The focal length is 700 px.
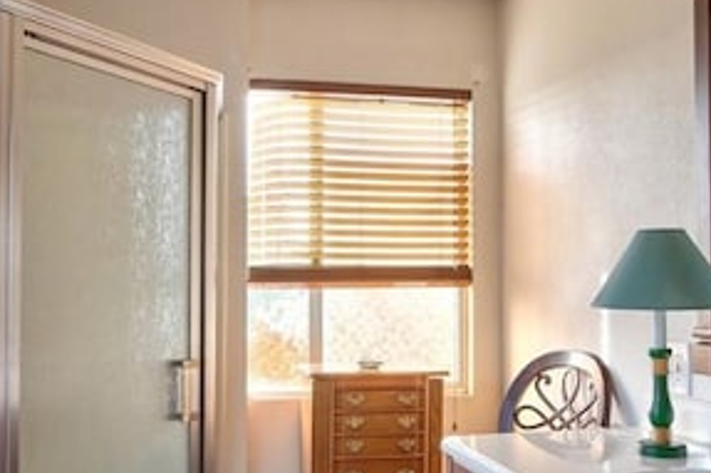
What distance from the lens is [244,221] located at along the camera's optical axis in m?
2.75

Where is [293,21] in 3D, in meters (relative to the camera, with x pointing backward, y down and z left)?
(-2.91, -0.86, 0.24)

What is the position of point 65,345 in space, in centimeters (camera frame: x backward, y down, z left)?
(-188, 30, 77)

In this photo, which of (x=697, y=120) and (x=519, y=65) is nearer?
(x=697, y=120)

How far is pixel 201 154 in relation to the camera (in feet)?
7.56

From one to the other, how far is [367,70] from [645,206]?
1.41 metres

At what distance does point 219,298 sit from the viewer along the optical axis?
2.55m

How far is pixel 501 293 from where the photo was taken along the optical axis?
289 centimetres

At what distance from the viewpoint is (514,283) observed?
9.08 feet

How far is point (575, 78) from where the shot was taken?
7.50 feet

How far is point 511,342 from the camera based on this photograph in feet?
9.10

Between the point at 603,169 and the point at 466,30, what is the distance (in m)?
1.16

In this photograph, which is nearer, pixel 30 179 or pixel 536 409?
pixel 30 179

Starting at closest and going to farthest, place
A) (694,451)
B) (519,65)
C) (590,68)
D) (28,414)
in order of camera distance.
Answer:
(694,451), (28,414), (590,68), (519,65)

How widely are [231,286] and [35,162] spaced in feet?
3.28

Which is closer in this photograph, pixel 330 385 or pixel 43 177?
pixel 43 177

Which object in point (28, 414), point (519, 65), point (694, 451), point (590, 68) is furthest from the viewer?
point (519, 65)

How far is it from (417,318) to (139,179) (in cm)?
130

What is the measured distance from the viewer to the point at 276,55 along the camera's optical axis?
9.44 ft

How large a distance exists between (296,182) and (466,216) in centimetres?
72

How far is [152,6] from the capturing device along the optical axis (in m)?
2.79

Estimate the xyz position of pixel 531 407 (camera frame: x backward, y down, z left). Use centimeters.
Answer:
(-223, 57, -58)

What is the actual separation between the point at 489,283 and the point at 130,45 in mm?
1630
